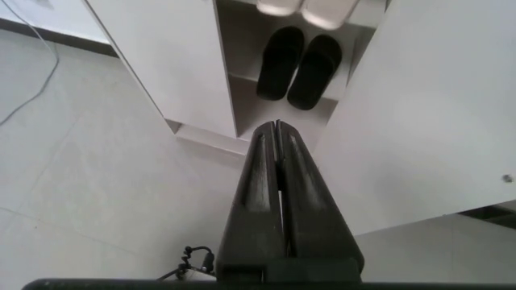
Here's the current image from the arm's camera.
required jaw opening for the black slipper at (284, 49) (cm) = 9.3
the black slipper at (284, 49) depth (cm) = 70.8
